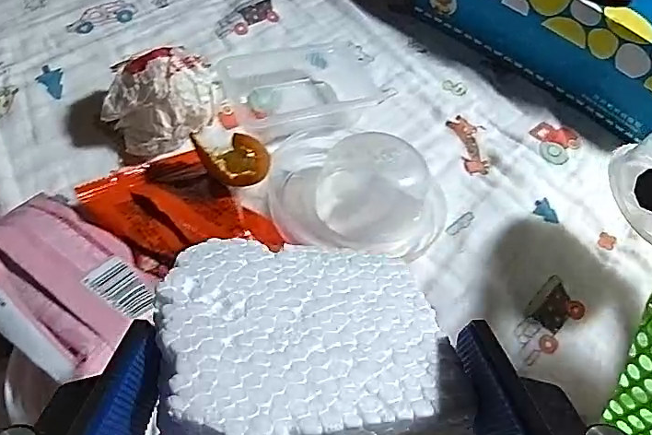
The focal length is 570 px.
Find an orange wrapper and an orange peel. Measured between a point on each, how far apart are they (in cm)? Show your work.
Orange wrapper: pixel (179, 215), depth ≈ 25.2 cm
Orange peel: pixel (238, 159), depth ≈ 26.4 cm
Offset across the image ≈ 3.6 cm
Depth offset = 26.4 − 25.2 = 1.2 cm
Distance = √(offset across the image² + depth offset²) = √(3.6² + 1.2²) = 3.8 cm
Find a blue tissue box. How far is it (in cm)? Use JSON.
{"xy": [565, 21], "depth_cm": 34.7}
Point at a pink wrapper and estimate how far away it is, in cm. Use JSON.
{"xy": [50, 279], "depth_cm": 20.6}
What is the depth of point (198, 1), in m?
0.401
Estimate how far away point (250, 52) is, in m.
0.372
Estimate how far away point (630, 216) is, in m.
0.239
